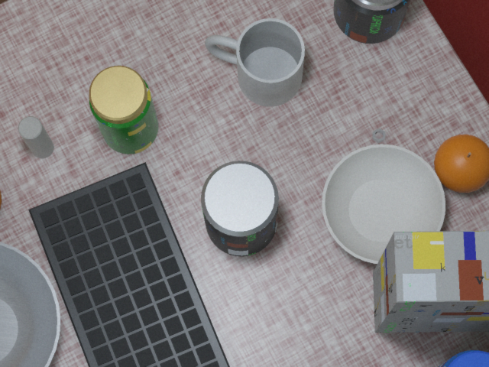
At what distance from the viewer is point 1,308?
1.243m

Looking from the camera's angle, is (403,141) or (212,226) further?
(403,141)

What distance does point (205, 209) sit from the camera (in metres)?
1.158

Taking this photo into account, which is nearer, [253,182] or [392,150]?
[253,182]

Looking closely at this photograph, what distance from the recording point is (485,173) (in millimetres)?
1228

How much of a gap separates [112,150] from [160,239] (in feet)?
0.370

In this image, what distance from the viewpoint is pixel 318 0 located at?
4.345ft

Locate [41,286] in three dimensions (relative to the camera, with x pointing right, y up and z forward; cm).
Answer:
(-20.2, -10.2, 122.0)

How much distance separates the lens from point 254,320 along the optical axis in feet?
4.071

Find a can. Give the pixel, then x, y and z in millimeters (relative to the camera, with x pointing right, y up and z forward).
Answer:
[240,208], at (-4, -23, 1156)

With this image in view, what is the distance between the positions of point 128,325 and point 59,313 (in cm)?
7.2

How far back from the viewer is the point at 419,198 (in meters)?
1.259

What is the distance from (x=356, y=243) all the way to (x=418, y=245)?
201mm

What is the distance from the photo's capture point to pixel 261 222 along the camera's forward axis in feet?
3.782

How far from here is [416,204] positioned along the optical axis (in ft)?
4.137

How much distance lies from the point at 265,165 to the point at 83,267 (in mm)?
216

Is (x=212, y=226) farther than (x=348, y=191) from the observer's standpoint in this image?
No

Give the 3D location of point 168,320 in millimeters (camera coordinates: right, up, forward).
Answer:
(-76, -137, 1225)

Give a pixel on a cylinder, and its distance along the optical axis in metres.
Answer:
(36,137), 1.214 metres
